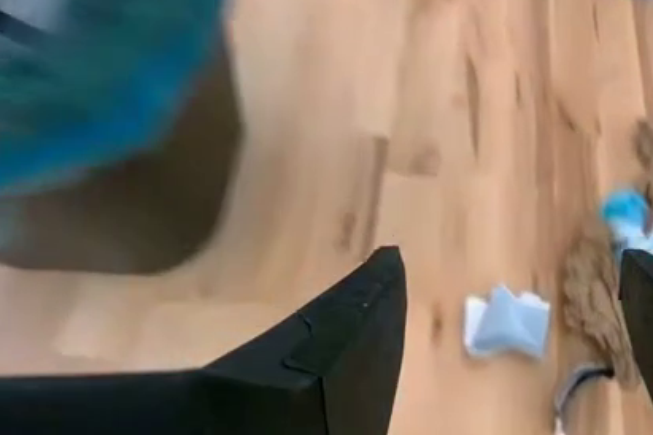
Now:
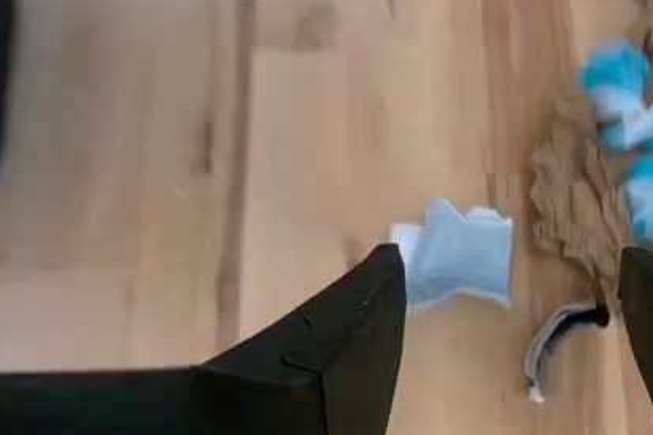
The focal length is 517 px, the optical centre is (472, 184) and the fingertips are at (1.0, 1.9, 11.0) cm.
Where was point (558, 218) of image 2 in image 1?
[582, 305]
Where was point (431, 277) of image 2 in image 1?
[489, 339]
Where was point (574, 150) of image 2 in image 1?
[594, 259]
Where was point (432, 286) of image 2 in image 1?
[490, 346]
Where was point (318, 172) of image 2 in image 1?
[418, 257]
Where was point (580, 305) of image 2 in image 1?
[594, 366]
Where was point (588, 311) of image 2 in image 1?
[600, 371]
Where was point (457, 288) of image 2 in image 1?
[507, 349]
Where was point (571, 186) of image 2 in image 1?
[591, 284]
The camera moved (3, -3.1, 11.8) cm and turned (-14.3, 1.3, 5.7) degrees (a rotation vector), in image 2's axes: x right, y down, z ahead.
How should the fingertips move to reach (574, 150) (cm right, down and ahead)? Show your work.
Same point in image 1: (594, 259)
Lens distortion: small
Corrected for the turn = (594, 259) rotated by (14.3, -1.3, -5.7) degrees = (582, 118)
Parallax in y = 118 - 150 = -32 px
Pixels from centre = 118 - 184 = -66 px
Depth = (focal length * move down - pixels from centre * move ahead) / parallax = (517 * (-3.1) - (-66) * 11.8) / (-32) = (-1602.7 - (-778.8)) / (-32) = -823.9 / (-32) = 25.7 cm
Right of the camera = (x - centre x) * depth / focal length = (574 - 472) * 25.7 / 517 = 5.1 cm
Down from the camera = (y - centre y) * depth / focal length = (150 - 184) * 25.7 / 517 = -1.7 cm
From the fingertips = (right, down, depth) - fingertips = (5.1, -1.7, 25.7) - (1.0, 1.9, 11.0) = (4.1, -3.6, 14.7) cm
Would the fingertips close on that exact spot? no
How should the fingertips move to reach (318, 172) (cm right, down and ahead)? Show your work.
Same point in image 1: (418, 257)
Lens distortion: small
Corrected for the turn = (418, 257) rotated by (14.3, -1.3, -5.7) degrees = (407, 133)
Parallax in x = 407 - 318 = 89 px
Pixels from centre = 407 - 472 = -65 px
Depth = (focal length * move right - pixels from centre * move ahead) / parallax = (517 * 3 - (-65) * 11.8) / 89 = (1551 - (-767)) / 89 = 2318 / 89 = 26.0 cm
Right of the camera = (x - centre x) * depth / focal length = (318 - 472) * 26.0 / 517 = -7.7 cm
Down from the camera = (y - centre y) * depth / focal length = (172 - 184) * 26.0 / 517 = -0.6 cm
From the fingertips = (right, down, depth) - fingertips = (-7.7, -0.6, 26.0) - (1.0, 1.9, 11.0) = (-8.7, -2.5, 15.0) cm
Would the fingertips close on that exact spot? no
